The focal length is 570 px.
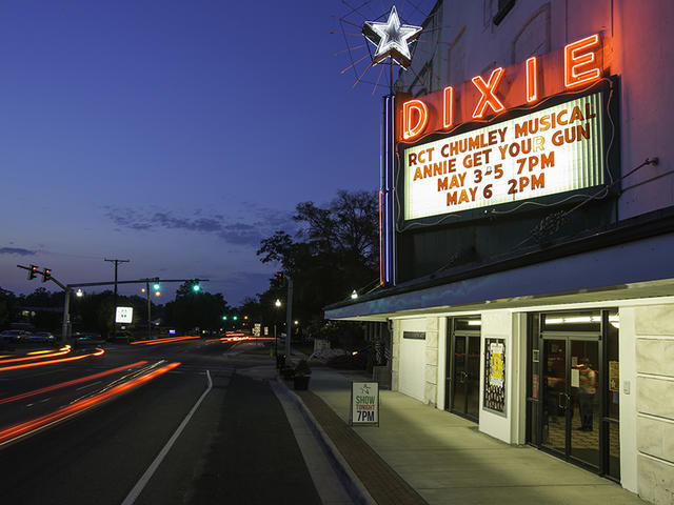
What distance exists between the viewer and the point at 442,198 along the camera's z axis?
16.1 m

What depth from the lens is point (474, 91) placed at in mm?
15625

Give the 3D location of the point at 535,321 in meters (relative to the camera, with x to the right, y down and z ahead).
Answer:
(4.08, 1.42, 11.80)

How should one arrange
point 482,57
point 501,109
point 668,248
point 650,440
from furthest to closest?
point 482,57
point 501,109
point 650,440
point 668,248

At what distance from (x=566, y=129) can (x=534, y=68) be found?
178cm

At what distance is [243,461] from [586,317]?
6.55m

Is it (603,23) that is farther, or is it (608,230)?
(603,23)

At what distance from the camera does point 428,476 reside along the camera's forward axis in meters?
9.01

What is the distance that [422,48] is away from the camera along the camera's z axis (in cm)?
2244

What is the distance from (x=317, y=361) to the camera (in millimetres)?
46219

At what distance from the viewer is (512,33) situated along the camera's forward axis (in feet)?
49.9

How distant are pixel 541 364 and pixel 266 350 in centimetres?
5379

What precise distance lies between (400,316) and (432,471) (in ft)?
40.9

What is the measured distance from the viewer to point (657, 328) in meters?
7.91

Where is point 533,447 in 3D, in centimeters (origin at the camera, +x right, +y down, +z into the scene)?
(397, 395, 1160)

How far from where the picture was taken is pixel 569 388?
10.3 meters

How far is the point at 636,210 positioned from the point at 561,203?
2.09 metres

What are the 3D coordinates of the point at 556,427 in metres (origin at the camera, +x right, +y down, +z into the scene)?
(4.18, 3.34, 10.91)

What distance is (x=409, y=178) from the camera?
683 inches

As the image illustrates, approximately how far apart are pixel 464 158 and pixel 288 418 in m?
8.58

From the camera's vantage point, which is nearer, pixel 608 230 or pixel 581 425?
pixel 608 230

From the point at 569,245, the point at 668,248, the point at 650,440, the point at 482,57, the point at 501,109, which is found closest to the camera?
the point at 668,248

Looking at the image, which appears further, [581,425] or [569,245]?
[581,425]
